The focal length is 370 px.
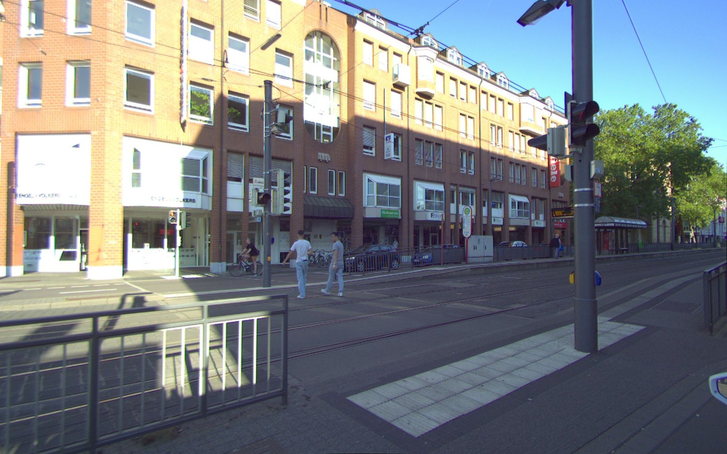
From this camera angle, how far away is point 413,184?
30496 mm

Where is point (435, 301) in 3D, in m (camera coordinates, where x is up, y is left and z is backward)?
(-1.67, -1.68, -9.05)

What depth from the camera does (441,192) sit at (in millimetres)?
32019

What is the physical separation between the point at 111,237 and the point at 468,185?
28799 millimetres

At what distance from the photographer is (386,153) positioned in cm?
2785

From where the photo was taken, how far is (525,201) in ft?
137

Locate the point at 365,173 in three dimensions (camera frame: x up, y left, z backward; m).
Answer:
(3.91, 0.06, -27.17)

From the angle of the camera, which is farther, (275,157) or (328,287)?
(275,157)

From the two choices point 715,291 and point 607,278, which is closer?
point 715,291

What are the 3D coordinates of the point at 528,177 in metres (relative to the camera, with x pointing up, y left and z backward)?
(5.71, -18.51, -42.60)

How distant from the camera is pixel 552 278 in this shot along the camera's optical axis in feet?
45.8

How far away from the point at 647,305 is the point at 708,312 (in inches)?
58.2

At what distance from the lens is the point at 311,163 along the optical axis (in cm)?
2561

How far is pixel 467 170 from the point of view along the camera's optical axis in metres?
35.9

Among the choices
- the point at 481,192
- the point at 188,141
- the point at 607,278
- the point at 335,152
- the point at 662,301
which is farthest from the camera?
the point at 481,192

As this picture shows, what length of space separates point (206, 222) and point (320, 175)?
800 centimetres

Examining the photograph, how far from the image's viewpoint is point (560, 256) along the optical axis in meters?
22.5

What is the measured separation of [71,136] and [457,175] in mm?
27691

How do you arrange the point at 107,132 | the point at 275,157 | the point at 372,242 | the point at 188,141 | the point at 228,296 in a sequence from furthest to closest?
the point at 372,242, the point at 275,157, the point at 188,141, the point at 107,132, the point at 228,296

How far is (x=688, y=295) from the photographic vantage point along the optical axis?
28.1ft

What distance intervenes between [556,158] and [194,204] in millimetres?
18092

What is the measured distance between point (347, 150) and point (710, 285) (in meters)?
22.7

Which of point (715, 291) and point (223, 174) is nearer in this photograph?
point (715, 291)
